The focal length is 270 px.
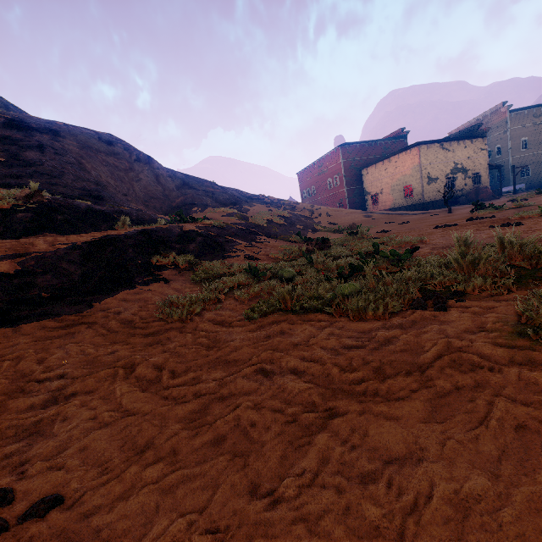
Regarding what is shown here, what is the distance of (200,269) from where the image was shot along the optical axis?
610cm

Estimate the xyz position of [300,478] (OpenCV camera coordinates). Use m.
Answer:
(0.12, 0.88, 1.16)

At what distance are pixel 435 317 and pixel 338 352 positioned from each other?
1.09 m

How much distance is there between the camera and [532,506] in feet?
3.00

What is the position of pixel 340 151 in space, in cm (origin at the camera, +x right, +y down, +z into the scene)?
(996, -1730, 3912)

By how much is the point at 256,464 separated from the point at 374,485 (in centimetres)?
53

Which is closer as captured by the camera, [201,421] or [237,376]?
[201,421]

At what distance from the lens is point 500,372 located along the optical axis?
5.29ft

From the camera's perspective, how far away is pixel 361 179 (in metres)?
40.5

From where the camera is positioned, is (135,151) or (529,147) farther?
(529,147)

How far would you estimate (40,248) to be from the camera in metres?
5.29

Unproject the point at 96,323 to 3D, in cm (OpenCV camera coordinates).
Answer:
(-248, 75, 386)

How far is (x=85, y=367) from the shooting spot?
269cm

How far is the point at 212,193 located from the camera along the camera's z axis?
72.2 feet

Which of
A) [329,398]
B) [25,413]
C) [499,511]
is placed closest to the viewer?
[499,511]

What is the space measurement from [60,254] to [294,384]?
18.3ft

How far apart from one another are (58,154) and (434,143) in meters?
33.9

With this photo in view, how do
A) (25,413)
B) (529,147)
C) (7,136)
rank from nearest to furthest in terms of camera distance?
(25,413), (7,136), (529,147)

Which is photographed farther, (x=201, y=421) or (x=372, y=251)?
(x=372, y=251)

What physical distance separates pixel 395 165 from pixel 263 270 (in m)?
33.3

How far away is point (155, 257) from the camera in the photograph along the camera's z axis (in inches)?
256

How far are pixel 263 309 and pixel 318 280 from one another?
1.38 m

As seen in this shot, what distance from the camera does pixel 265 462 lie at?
1.29 meters
